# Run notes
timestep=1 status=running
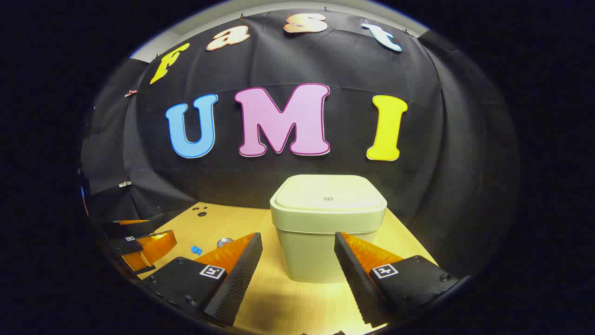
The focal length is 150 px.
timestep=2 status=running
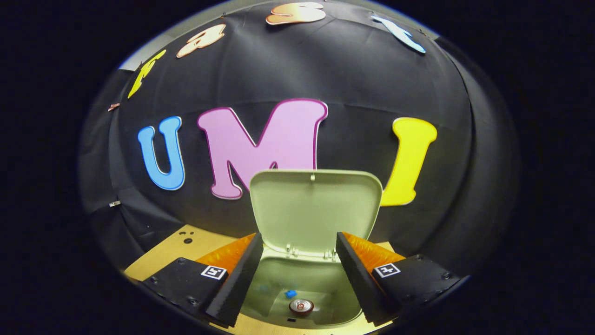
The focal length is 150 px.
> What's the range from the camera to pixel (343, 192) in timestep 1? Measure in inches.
10.2 inches
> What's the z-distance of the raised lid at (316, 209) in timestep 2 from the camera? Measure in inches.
8.1 inches
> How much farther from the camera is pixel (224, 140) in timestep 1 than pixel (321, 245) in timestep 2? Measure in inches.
12.4 inches
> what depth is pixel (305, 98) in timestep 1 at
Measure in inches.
18.0 inches
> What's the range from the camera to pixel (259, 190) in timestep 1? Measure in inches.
25.9 inches
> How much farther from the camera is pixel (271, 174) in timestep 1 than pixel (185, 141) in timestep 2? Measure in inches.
9.7 inches
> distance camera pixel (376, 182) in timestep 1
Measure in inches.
23.1 inches
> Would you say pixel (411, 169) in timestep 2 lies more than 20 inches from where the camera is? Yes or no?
no
